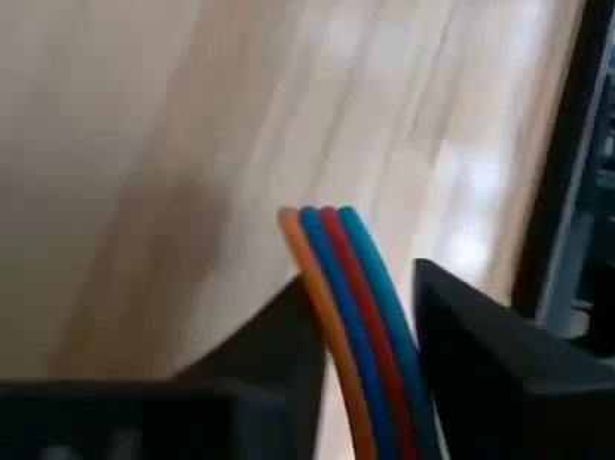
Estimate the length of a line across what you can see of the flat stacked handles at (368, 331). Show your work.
Actual size ≈ 1.4 cm
Endpoints: (328, 345), (405, 320)
Apparent size = √((405 − 328)² + (345 − 320)²) = 81 px
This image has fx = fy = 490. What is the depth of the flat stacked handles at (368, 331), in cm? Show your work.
Distance = focal length × actual size / apparent size = 490 × 1.4 / 81 = 8.5 cm
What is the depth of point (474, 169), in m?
0.200
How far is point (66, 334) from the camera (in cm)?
7.6
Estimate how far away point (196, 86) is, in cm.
8.6
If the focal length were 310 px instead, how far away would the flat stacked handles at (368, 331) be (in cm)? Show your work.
Distance = focal length × actual size / apparent size = 310 × 1.4 / 81 = 5.4 cm
